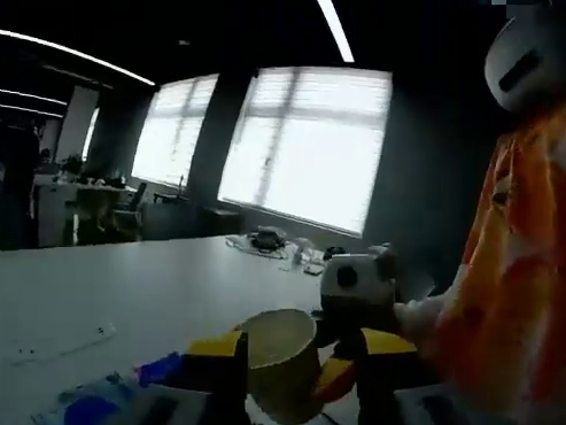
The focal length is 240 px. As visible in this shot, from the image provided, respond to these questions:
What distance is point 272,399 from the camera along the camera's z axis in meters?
0.128

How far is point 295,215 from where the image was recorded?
2511 millimetres

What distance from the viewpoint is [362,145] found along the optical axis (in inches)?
87.94

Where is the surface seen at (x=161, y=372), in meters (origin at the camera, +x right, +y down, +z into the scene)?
(-0.239, 0.296, 0.343)

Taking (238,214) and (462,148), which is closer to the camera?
(462,148)

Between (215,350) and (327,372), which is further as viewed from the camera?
(327,372)

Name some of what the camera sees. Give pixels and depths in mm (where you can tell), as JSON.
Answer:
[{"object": "bag", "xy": [83, 424]}, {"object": "table", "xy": [100, 286], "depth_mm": 557}, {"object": "orange-patterned garment", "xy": [536, 298]}]

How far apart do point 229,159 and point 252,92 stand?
0.926 meters

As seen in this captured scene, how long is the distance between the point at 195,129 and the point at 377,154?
2.475 meters

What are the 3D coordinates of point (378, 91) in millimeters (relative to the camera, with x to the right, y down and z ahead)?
(951, -1266, 2141)

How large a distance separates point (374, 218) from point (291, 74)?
1975 millimetres

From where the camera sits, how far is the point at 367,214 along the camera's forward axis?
2116mm

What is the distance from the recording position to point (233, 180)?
9.381 ft

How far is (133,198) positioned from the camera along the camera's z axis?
2.634 metres

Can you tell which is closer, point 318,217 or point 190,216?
point 190,216

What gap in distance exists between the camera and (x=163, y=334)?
469 mm

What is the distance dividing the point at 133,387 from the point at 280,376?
0.337m

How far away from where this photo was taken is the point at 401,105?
1.967 meters
